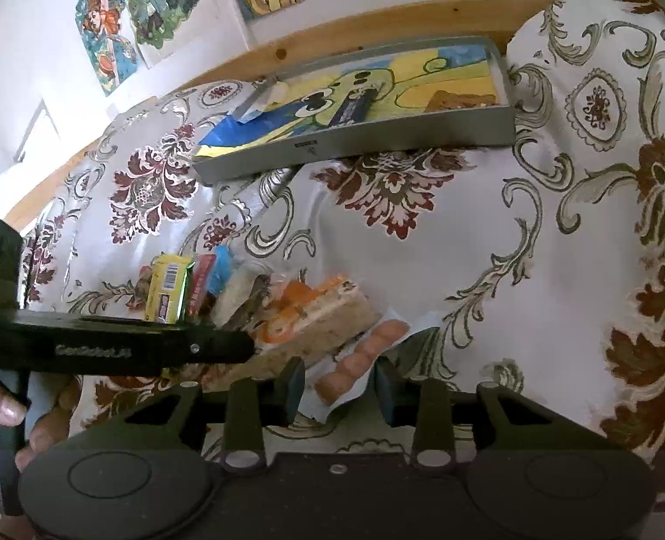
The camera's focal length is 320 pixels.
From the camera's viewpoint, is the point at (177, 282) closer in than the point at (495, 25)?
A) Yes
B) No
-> A
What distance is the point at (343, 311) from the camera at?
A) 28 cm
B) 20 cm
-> B
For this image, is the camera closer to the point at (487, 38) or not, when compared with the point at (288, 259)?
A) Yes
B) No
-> B
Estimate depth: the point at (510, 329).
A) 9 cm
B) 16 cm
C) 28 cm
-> B
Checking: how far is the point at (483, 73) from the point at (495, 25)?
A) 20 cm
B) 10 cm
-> B
